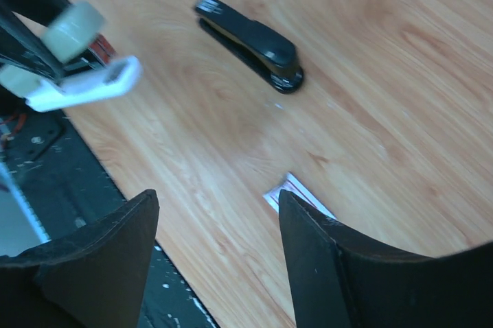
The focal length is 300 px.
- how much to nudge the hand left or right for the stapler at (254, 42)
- 4.0 centimetres right.
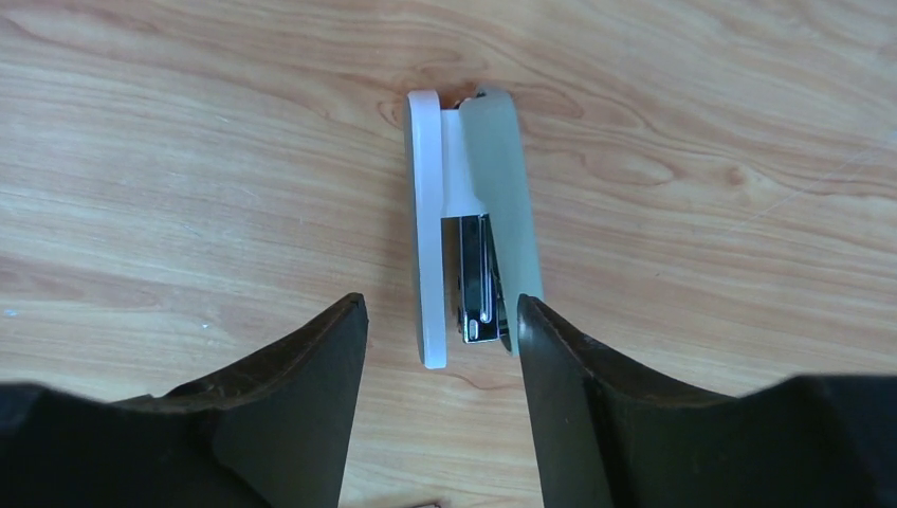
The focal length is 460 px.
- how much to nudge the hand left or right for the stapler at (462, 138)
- 1.2 centimetres right.
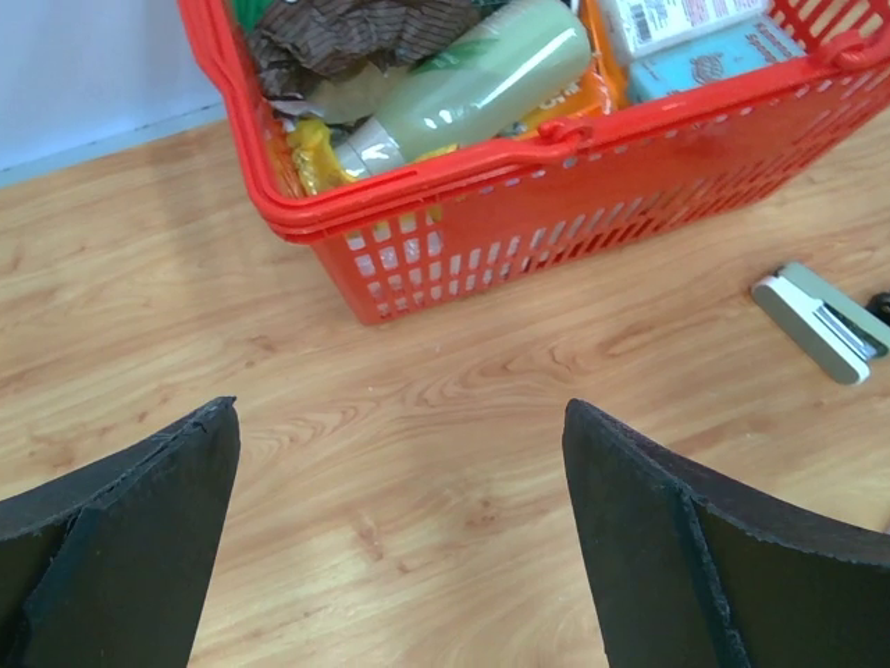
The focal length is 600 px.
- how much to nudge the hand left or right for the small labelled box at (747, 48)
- 24.6 centimetres right.
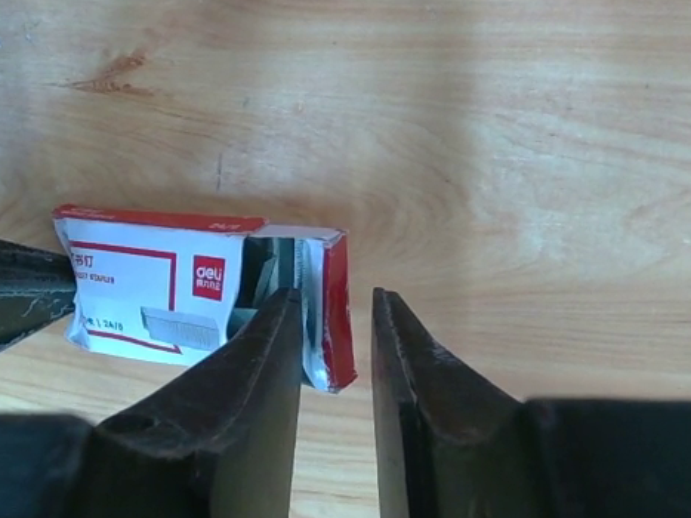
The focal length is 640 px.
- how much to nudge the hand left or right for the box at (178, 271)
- 3.3 centimetres left.
